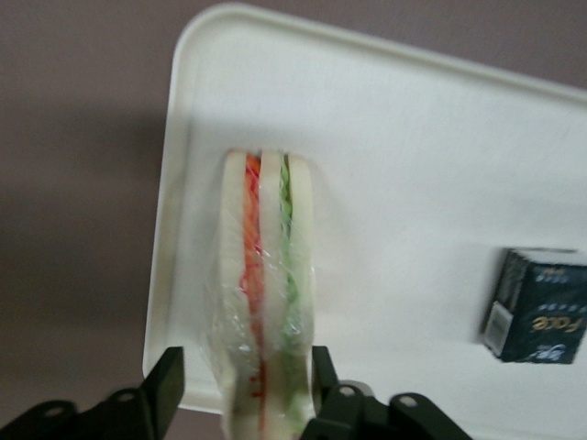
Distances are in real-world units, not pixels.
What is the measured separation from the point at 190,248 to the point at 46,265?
9.9 cm

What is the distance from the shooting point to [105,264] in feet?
0.776

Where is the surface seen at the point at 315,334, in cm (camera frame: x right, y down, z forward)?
(1.4, 7.8, 25.2)

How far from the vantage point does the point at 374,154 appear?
0.700ft

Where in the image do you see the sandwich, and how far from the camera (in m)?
(263, 294), 0.153 m

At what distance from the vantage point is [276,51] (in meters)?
0.196

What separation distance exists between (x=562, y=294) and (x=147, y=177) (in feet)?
0.875

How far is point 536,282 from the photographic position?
0.712 ft

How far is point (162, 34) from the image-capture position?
0.638ft

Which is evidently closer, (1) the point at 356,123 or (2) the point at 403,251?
(1) the point at 356,123

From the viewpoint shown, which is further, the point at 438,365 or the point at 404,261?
the point at 438,365

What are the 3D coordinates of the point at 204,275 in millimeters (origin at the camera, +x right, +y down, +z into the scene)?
(-61, 34, 237)

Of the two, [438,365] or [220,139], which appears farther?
[438,365]

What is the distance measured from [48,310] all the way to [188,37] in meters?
0.206

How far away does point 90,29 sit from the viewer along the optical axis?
0.635 ft

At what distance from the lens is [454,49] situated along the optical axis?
197 millimetres

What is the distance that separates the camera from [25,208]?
0.224 m

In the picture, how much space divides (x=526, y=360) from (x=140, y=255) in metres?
0.262
